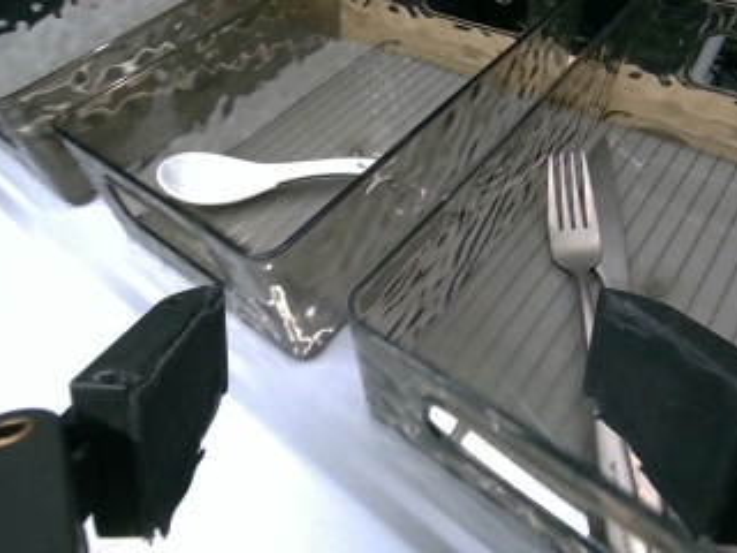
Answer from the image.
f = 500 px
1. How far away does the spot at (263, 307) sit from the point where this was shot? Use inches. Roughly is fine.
8 inches
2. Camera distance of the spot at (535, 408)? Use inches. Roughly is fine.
8 inches
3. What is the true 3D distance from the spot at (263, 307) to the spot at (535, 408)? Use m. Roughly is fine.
0.12 metres
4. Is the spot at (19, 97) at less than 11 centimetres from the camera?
nope
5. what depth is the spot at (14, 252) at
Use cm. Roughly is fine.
29 centimetres
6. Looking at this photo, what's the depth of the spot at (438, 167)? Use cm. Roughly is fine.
24 centimetres
